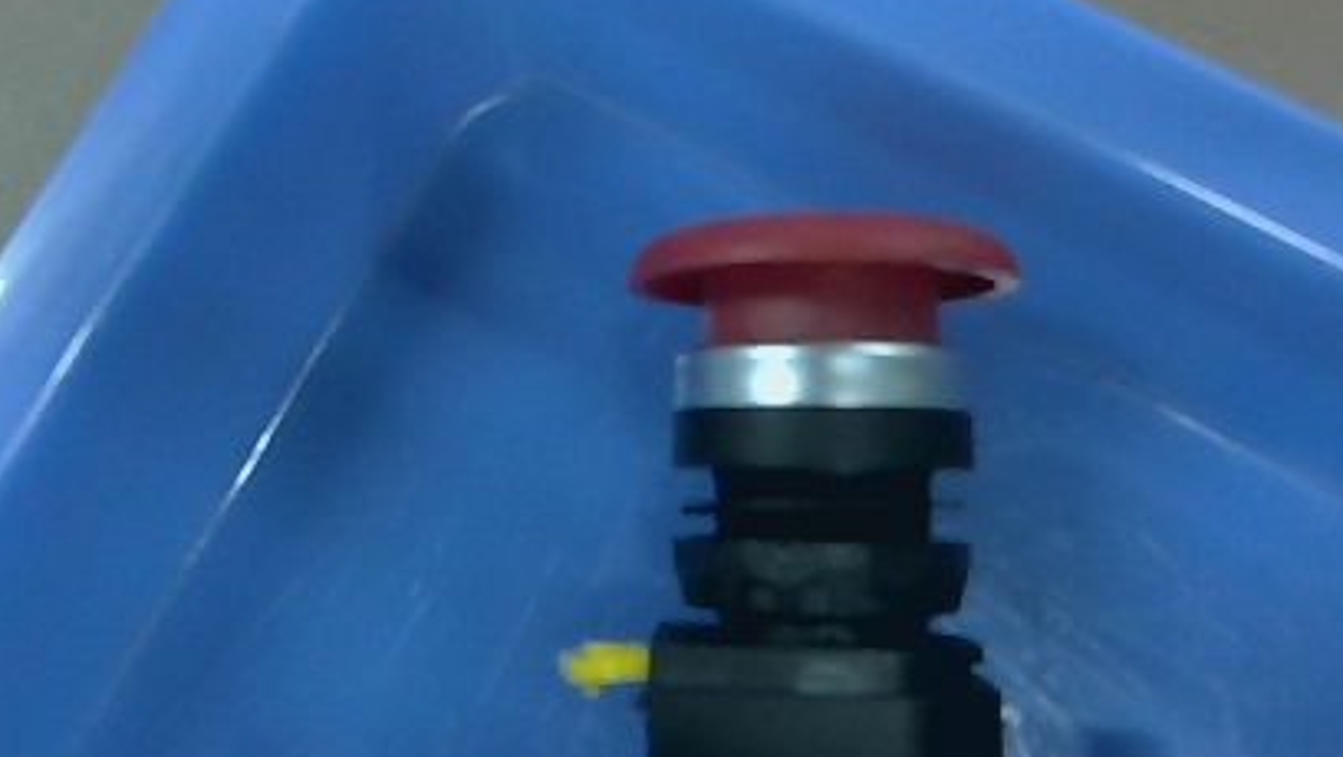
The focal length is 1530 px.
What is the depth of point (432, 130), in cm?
17.8
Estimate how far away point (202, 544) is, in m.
0.171
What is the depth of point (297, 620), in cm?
16.8
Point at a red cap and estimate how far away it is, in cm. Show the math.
Position in the image: (775, 278)
Edge pixels: (630, 280), (1015, 274)
Span in pixels = √((1015 − 630)² + (280 − 274)²) = 385 px
Physical span ≈ 3.6 cm
Distance from the camera = focal length × physical span / span in pixels = 1530 × 3.6 / 385 = 14.3 cm
